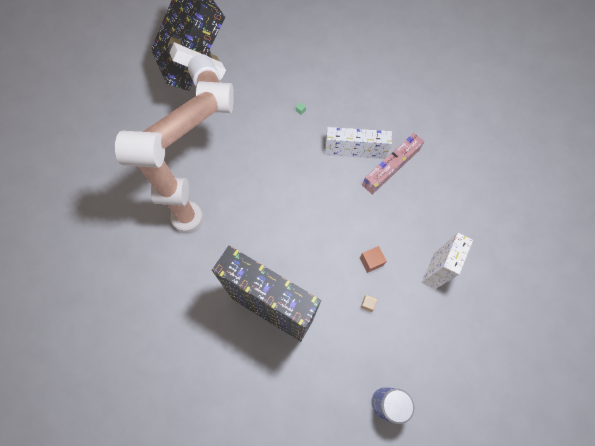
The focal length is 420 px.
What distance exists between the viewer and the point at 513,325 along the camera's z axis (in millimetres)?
1027

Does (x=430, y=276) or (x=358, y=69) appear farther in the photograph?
(x=358, y=69)

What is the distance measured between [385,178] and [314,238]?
24.7cm

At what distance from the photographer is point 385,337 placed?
3.317 feet

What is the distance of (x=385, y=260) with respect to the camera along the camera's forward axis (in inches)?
40.51

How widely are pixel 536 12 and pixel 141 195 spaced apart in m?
1.39

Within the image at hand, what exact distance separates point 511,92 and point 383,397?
98.1 centimetres

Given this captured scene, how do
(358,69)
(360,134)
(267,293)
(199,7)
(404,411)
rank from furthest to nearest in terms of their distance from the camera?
(358,69) → (360,134) → (199,7) → (404,411) → (267,293)

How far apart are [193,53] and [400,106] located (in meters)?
0.62

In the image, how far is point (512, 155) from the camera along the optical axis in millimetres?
1192

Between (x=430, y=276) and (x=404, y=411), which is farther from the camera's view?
(x=430, y=276)

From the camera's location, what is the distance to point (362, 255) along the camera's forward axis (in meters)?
1.04

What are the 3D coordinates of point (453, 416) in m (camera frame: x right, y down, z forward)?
(0.353, 0.438, 0.954)

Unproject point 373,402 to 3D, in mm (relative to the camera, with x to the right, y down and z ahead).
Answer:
(169, 398, 933)

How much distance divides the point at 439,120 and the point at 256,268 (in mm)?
785

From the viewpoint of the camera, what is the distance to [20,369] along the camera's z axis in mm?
970

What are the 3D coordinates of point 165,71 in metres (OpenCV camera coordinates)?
(-0.332, -0.381, 1.040)

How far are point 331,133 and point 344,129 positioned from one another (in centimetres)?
3.7

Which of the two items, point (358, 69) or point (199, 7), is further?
point (358, 69)

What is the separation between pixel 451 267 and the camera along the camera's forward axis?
0.90 m

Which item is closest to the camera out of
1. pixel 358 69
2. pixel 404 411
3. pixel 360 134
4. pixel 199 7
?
pixel 404 411

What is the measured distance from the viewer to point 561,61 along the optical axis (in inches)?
51.71

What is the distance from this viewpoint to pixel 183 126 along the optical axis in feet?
2.59
